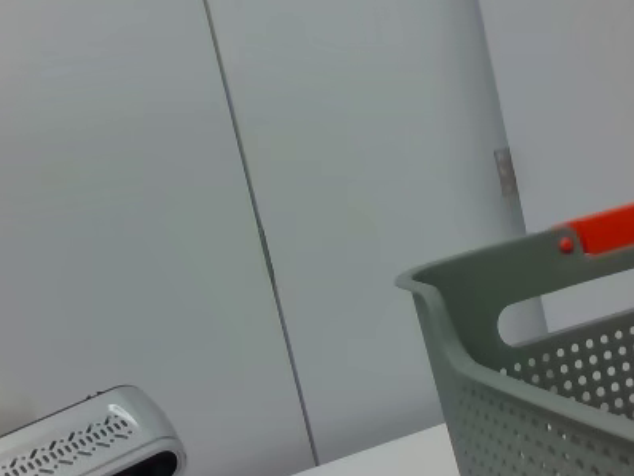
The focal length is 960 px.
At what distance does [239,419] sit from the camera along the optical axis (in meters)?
0.87

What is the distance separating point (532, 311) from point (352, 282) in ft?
0.61

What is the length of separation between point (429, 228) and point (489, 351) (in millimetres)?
335

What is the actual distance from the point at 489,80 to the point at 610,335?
0.37 meters

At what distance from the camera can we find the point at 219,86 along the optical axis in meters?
0.85

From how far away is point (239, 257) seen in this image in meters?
0.86

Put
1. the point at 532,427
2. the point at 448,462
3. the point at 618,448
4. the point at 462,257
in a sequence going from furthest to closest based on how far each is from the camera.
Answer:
the point at 448,462, the point at 462,257, the point at 532,427, the point at 618,448

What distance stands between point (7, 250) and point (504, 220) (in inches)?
18.20

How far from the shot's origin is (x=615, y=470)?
0.38m

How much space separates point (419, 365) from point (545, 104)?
26.8cm

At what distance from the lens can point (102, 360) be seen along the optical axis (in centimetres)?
82.5

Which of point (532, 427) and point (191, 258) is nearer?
point (532, 427)

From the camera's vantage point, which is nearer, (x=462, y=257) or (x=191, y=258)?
(x=462, y=257)

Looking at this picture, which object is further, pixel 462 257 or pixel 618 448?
pixel 462 257

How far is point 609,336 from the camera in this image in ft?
2.03

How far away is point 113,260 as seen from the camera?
32.42 inches

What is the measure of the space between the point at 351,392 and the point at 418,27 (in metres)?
0.35

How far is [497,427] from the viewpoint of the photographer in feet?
1.54

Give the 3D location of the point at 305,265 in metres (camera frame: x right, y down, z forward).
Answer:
(-0.011, 0.025, 0.884)

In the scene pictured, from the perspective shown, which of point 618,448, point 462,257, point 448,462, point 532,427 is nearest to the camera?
point 618,448

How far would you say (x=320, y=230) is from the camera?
88.6 centimetres

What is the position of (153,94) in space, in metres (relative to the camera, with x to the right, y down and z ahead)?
(-0.141, -0.124, 0.827)

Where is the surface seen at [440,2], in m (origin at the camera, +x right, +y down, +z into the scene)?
(0.115, -0.221, 0.908)
